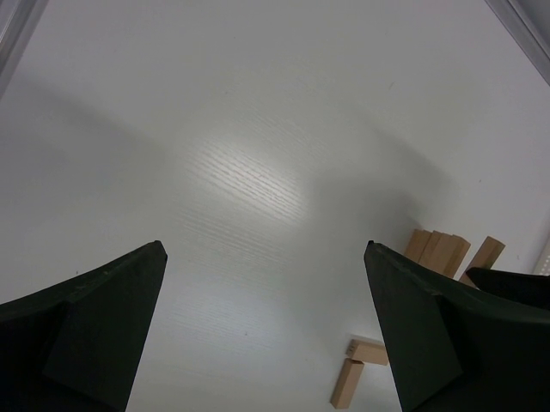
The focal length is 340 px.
The distance from the camera to pixel column 221, row 154 is 351 millimeters.
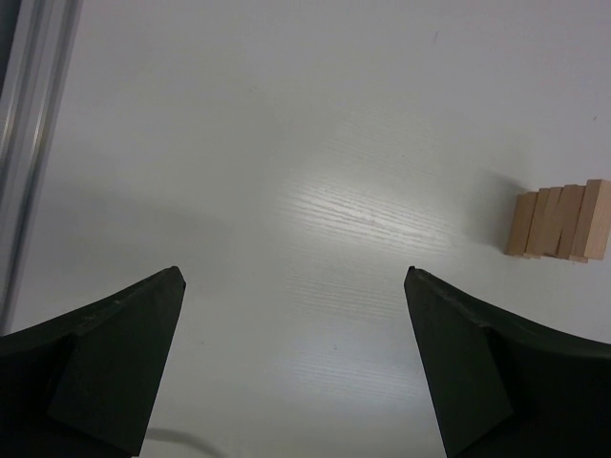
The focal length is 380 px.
The distance from the camera to pixel column 537, row 309 is 463 millimeters.
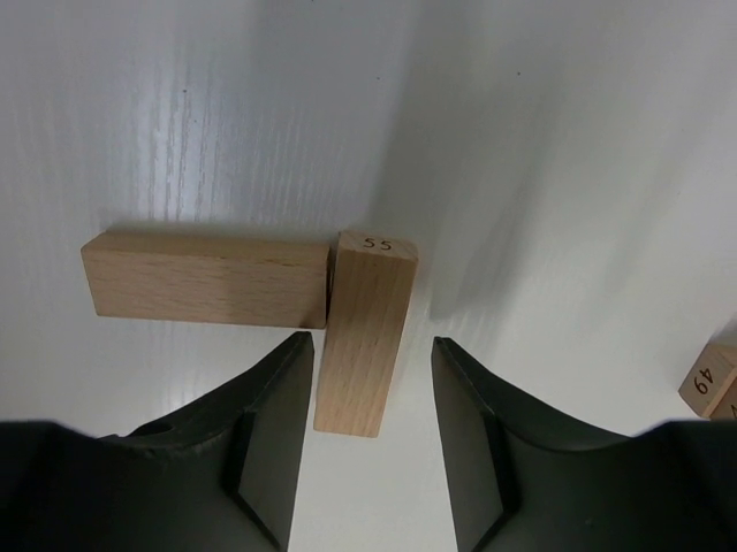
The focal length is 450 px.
The distance from the camera to pixel column 639, row 129 is 129 millimeters.
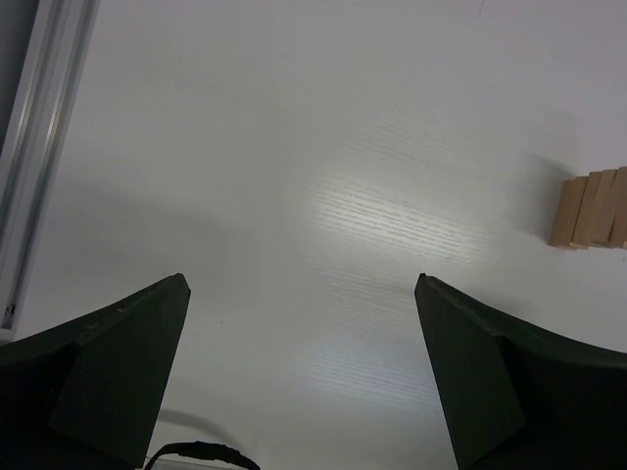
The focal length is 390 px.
The distance from the camera to pixel column 313, row 97 is 362 millimeters.
